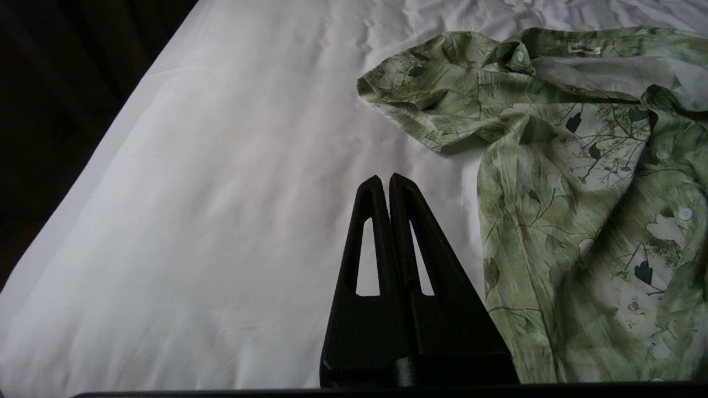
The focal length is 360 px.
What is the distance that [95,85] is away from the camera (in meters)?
1.150

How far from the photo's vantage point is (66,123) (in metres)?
1.040

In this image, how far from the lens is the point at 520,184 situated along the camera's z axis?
0.374 m

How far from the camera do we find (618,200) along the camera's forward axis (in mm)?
355

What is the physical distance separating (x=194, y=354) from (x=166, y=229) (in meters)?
0.117

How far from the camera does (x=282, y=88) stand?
0.449 meters

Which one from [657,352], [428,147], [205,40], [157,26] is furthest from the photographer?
[157,26]

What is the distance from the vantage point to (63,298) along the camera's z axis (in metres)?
0.305

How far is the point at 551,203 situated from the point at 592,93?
20.8 centimetres

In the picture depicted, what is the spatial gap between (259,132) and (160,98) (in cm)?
12.2

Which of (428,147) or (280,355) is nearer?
(280,355)

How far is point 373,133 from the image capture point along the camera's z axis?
0.421 metres

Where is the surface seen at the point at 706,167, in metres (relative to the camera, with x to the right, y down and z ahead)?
(0.407, -0.043, 0.409)

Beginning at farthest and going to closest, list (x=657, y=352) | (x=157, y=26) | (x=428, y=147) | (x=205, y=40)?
(x=157, y=26), (x=205, y=40), (x=428, y=147), (x=657, y=352)

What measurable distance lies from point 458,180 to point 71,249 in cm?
38.4

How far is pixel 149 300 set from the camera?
1.008ft

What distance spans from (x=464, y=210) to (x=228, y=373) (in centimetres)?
26.4

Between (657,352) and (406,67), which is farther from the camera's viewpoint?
(406,67)

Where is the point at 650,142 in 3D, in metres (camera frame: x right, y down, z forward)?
(0.357, -0.075, 0.426)

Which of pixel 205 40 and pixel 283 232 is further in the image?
pixel 205 40

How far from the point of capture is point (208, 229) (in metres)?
0.337

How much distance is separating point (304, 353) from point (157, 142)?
26.0cm

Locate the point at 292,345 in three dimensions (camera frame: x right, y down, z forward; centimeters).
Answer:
(-5.0, 11.6, 29.5)
